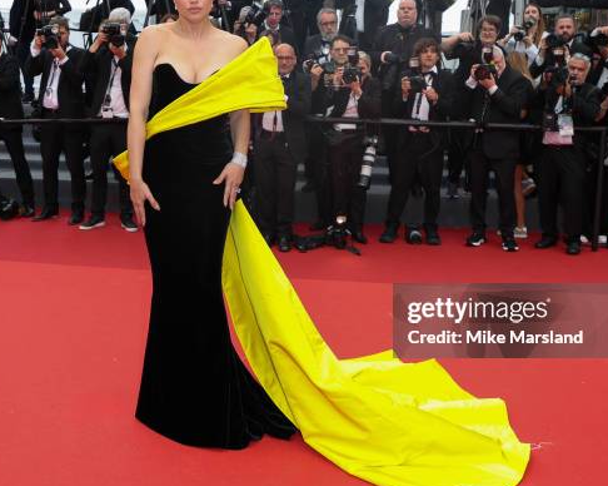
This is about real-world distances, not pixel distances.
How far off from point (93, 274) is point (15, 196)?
3.26 meters

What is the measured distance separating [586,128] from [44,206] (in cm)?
494

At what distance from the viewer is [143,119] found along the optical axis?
3108 mm

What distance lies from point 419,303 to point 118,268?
2.31m

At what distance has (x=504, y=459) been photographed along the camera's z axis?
10.2 feet

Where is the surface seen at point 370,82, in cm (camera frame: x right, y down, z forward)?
(56, -134, 712)

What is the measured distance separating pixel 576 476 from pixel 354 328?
194cm

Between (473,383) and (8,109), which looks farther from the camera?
(8,109)

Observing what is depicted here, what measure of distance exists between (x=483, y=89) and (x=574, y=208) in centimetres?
122

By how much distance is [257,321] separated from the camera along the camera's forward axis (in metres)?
3.32

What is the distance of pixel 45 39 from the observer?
25.1 feet

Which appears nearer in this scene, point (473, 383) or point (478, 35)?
point (473, 383)

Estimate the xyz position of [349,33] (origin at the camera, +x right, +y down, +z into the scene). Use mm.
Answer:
(497, -2279, 9313)

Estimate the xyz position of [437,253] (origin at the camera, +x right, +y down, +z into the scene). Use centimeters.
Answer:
(107, 8, 688)

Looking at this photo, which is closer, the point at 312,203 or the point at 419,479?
the point at 419,479

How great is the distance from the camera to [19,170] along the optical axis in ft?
26.7

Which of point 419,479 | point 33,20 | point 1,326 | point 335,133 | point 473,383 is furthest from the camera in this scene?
point 33,20

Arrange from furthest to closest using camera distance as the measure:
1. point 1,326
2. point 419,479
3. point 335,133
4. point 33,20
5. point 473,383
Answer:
point 33,20 > point 335,133 > point 1,326 > point 473,383 > point 419,479

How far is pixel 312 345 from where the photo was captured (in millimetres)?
3274

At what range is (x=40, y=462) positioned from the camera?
310 cm

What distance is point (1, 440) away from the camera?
10.7 ft

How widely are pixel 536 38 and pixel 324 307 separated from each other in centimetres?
469

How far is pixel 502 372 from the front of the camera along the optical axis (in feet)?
13.5
